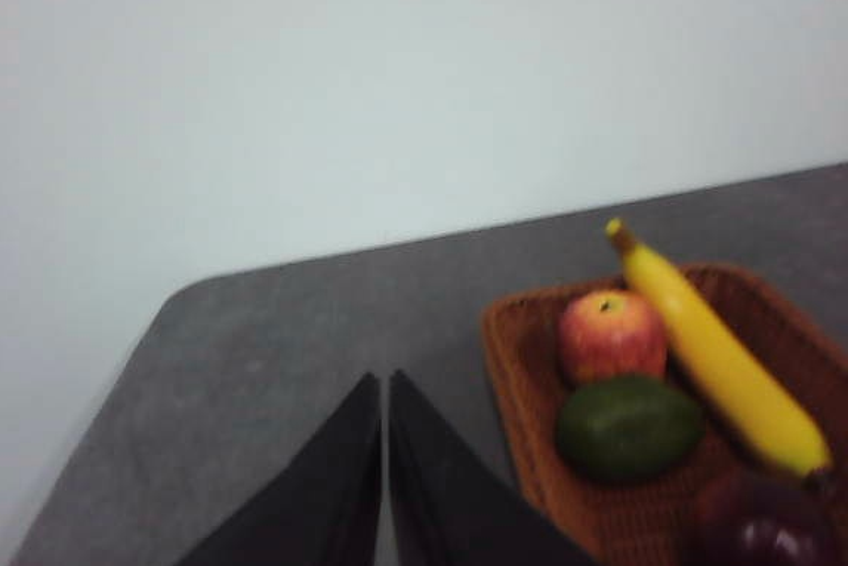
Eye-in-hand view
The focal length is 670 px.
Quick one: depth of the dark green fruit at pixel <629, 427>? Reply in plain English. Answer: The distance between the lens and the dark green fruit at pixel <629, 427> is 36.4 cm.
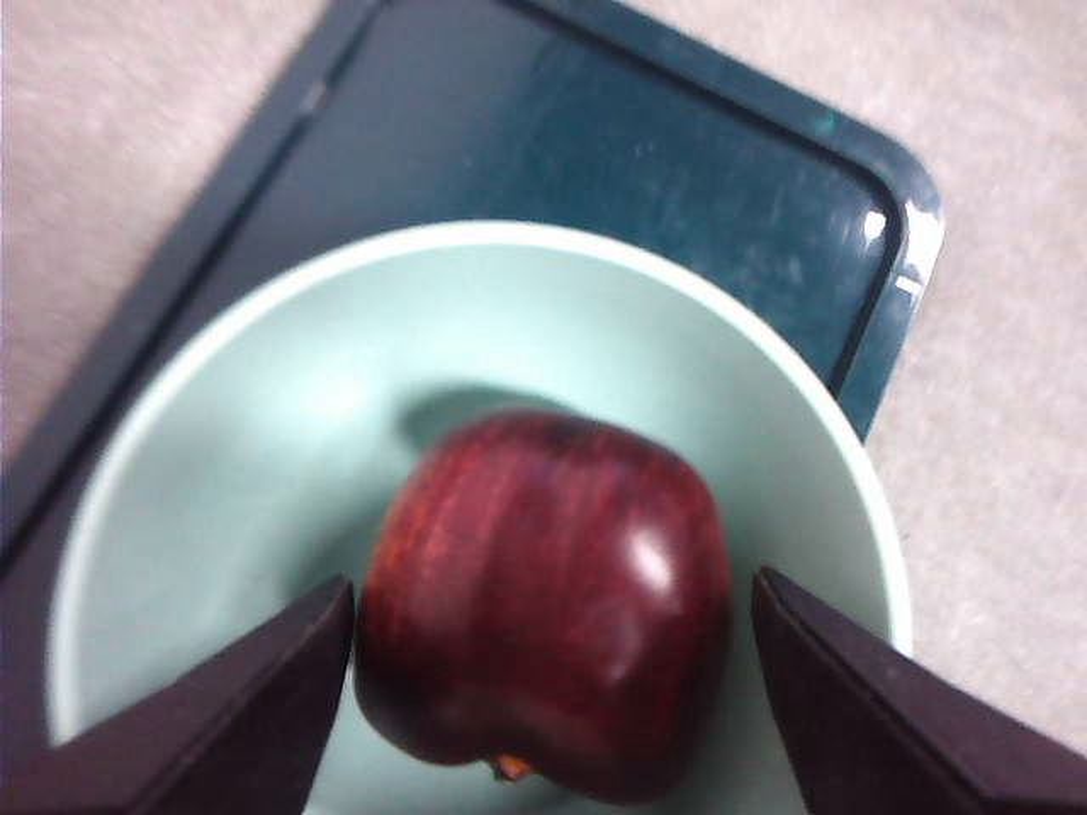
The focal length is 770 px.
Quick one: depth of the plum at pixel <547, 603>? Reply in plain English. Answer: The distance between the lens and the plum at pixel <547, 603> is 10.4 cm.
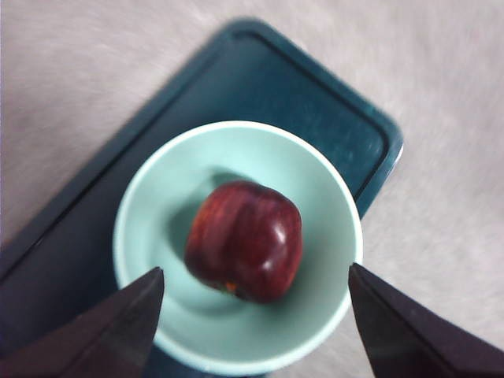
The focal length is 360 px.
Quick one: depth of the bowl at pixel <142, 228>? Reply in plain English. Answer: The distance between the lens and the bowl at pixel <142, 228> is 19.3 cm.
